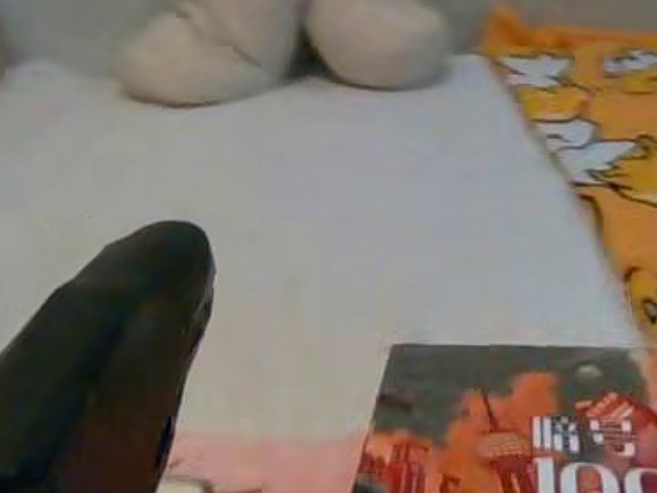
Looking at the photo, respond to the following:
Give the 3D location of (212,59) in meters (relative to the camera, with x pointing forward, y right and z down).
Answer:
(1.040, -0.167, -0.269)

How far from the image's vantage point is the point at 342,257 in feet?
2.121

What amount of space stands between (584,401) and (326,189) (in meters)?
0.531

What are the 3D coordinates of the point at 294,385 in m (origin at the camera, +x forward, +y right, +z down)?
(0.504, -0.022, 0.094)

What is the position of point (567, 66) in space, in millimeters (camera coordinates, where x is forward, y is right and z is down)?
(1045, 356, -268)

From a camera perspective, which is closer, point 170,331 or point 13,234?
point 170,331

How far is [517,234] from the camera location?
65.6cm

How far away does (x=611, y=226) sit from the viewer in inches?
24.75

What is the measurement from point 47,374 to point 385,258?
576 millimetres

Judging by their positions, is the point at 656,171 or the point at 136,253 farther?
the point at 656,171

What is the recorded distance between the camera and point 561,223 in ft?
2.193

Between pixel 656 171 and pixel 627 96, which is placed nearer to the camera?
pixel 656 171

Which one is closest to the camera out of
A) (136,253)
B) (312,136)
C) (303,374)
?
(136,253)

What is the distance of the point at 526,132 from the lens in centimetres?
86.9

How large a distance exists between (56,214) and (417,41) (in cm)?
54.1

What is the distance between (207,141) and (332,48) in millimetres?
274

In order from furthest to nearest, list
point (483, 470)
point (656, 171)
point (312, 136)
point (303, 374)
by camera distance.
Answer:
point (312, 136) → point (656, 171) → point (303, 374) → point (483, 470)

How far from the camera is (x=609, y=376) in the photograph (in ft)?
0.869

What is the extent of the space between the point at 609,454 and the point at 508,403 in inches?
1.54

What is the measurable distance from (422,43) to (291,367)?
0.640m

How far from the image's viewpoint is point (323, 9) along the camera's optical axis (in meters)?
1.037

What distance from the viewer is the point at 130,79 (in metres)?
1.072

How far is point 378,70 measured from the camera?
1.029m
